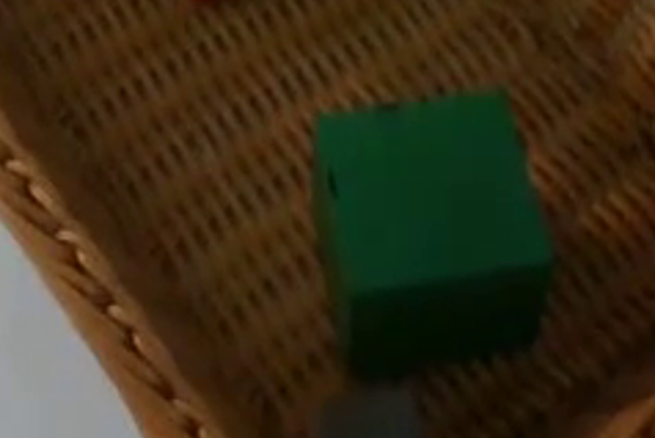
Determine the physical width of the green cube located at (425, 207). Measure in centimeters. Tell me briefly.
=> The green cube located at (425, 207) is approximately 5 cm in width.
